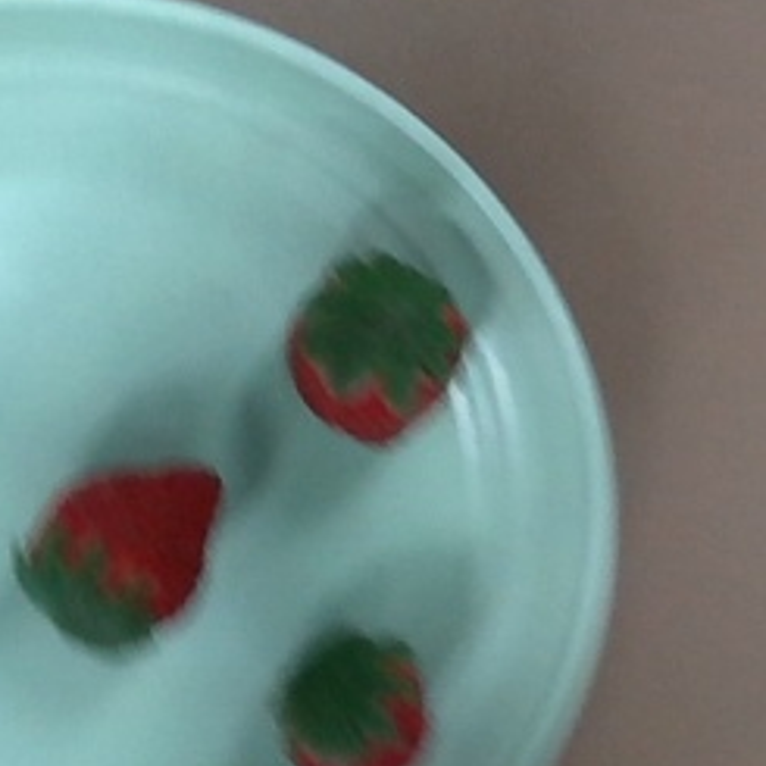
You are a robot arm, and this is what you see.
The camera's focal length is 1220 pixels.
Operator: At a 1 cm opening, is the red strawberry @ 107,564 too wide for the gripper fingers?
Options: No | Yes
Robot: Yes
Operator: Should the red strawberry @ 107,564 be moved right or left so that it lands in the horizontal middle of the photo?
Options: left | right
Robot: right
